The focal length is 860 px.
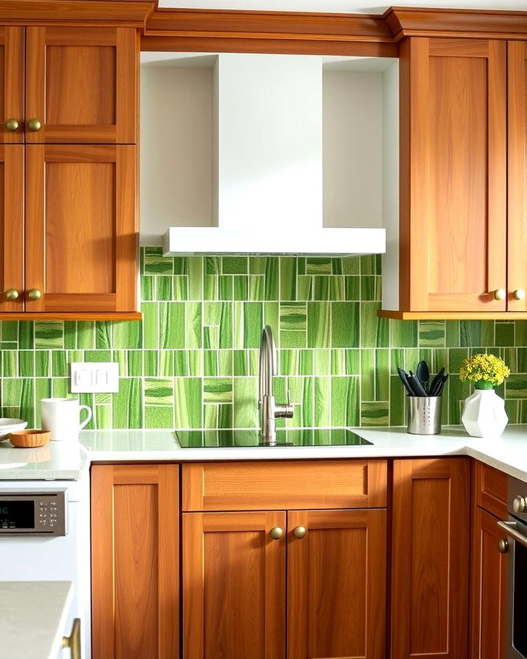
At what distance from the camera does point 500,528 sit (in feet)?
8.80

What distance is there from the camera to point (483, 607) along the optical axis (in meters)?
2.85

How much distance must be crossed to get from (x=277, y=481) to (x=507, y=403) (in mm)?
1155

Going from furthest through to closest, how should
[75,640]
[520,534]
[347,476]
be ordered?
[347,476]
[520,534]
[75,640]

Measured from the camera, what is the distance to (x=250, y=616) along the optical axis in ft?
9.45

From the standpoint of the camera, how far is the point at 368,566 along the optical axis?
2928 mm

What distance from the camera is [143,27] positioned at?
2.98 meters

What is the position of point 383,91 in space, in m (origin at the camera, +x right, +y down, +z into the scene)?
(0.47, -0.93, 3.38)

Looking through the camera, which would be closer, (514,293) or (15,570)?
(15,570)

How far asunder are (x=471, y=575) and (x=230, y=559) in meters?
0.83

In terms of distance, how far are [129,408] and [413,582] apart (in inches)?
48.4

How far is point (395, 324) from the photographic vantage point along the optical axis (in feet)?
11.3

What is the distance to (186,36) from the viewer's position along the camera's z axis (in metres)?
3.06

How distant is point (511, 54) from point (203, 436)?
1.79m

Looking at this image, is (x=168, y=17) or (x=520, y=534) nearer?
(x=520, y=534)

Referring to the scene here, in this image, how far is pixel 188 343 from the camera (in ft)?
11.0

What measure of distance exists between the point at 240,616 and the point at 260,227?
1.35 metres

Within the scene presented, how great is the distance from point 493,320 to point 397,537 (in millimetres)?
1032

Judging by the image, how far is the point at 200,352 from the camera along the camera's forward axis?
132 inches

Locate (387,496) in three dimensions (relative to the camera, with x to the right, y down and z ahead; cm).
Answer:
(42, 57, 292)

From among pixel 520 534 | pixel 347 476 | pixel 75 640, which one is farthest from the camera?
pixel 347 476

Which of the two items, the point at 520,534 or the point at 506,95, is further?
the point at 506,95

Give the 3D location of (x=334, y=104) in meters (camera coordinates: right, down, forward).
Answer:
(0.28, -0.88, 3.37)
